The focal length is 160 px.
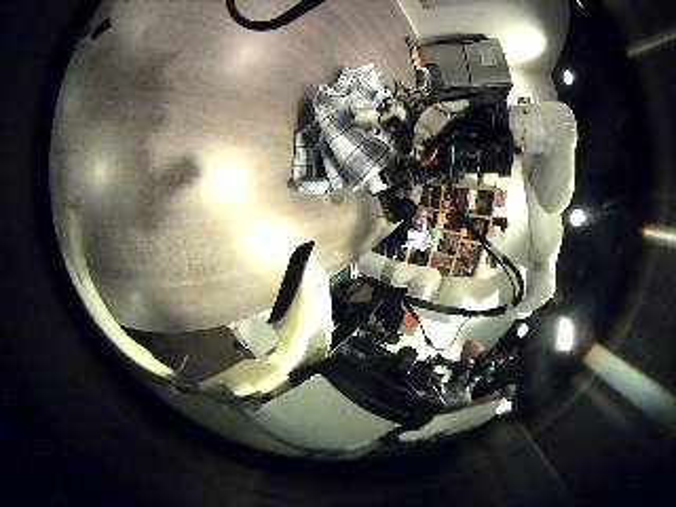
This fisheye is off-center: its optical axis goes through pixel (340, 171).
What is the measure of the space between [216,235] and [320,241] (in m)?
0.201

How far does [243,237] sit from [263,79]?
0.231 metres

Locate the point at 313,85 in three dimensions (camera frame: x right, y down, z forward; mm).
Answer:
(-49, -156, 269)

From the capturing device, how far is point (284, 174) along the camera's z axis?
243mm

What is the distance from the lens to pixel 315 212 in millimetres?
300

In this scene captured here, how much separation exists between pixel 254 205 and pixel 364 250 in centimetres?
37.5

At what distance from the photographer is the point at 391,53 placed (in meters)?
0.524

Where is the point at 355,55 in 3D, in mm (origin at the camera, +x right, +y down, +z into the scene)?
(40, -297, 356)

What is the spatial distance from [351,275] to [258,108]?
2.209 ft

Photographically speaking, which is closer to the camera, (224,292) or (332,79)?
(224,292)

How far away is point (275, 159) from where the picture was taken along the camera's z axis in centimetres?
23.0

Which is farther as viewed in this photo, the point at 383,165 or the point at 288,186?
the point at 288,186

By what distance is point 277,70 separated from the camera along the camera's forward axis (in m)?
0.213

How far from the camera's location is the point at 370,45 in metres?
0.406

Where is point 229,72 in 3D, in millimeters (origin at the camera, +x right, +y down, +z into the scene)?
(-146, -129, 160)

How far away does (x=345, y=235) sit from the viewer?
1.246 ft

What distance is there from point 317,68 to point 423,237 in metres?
1.905

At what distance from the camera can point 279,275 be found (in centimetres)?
24.3

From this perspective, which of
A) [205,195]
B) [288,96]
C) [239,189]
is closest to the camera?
[205,195]

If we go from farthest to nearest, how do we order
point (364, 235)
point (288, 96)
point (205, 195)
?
point (364, 235) > point (288, 96) > point (205, 195)

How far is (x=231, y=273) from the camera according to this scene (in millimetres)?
178

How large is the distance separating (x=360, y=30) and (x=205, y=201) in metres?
0.535

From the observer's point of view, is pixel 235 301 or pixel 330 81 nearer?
pixel 235 301
